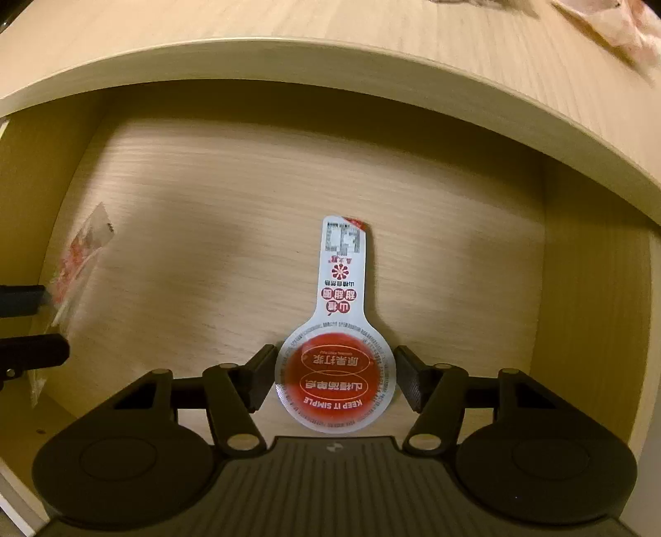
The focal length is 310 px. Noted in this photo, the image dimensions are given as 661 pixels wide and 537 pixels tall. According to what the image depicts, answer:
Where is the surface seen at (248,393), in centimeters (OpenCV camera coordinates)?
(-2.8, 3.5, 9.1)

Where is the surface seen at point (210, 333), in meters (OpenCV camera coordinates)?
(-0.064, 0.025, 0.148)

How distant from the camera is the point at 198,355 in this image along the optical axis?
0.482 feet

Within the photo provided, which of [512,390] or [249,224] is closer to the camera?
[512,390]

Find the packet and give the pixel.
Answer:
[78, 256]

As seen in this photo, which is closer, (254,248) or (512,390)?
(512,390)

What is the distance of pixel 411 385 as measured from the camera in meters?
0.102

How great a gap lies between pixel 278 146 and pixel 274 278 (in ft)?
0.247

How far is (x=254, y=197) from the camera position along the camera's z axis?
15.5 centimetres

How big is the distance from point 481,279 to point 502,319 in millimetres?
25

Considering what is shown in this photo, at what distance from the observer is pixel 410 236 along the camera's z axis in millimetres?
153

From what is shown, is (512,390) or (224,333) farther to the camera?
(224,333)

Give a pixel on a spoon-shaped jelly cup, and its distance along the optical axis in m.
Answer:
(334, 379), 0.127 m

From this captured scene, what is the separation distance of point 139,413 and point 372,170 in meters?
0.151

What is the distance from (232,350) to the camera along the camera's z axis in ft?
0.481

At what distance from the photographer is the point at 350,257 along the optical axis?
0.457 ft

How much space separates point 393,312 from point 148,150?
18.0 centimetres

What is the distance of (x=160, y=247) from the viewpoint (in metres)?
0.155

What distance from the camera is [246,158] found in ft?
0.518
